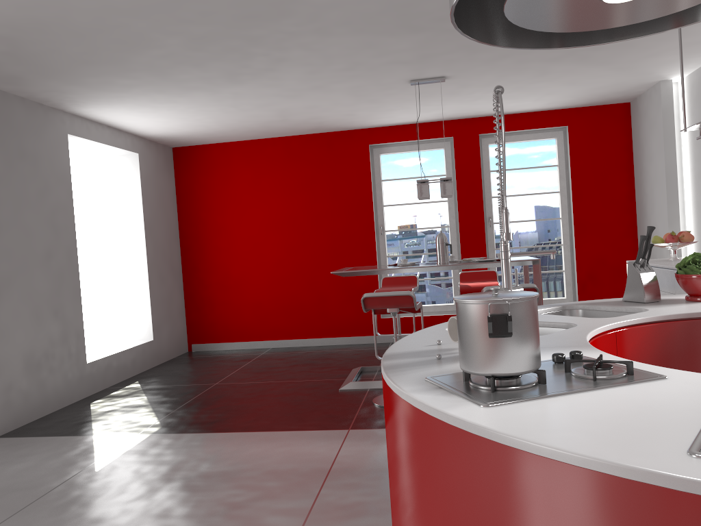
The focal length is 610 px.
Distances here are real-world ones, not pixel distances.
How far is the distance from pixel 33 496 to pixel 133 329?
3777 millimetres

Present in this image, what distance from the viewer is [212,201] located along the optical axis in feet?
25.0

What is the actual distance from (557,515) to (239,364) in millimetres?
5895

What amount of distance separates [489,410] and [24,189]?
4.79 meters

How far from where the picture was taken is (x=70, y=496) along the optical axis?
3.19 m

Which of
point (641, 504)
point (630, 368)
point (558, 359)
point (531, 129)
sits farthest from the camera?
point (531, 129)

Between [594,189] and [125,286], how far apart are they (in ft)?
17.9

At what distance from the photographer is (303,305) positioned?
7510 mm

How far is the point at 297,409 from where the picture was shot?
15.1 feet

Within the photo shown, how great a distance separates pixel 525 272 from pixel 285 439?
2786 millimetres

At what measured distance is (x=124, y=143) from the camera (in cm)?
652

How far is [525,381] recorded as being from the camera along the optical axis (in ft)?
4.37

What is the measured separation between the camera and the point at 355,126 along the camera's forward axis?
281 inches

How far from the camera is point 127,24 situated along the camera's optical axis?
3564 mm

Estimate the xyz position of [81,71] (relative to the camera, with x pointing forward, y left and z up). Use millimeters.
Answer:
(4383, 1940, 1381)

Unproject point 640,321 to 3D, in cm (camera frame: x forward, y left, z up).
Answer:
(221, -105, -21)

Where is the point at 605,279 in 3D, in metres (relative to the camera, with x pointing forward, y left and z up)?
(6.97, -2.93, -0.19)

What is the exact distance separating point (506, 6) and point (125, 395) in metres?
5.20

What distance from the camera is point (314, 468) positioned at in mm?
3350

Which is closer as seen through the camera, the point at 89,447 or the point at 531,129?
the point at 89,447

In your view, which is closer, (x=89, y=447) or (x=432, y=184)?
(x=89, y=447)

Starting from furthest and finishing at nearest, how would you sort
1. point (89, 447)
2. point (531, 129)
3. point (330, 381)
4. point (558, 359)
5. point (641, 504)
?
point (531, 129), point (330, 381), point (89, 447), point (558, 359), point (641, 504)

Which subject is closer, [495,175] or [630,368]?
[630,368]
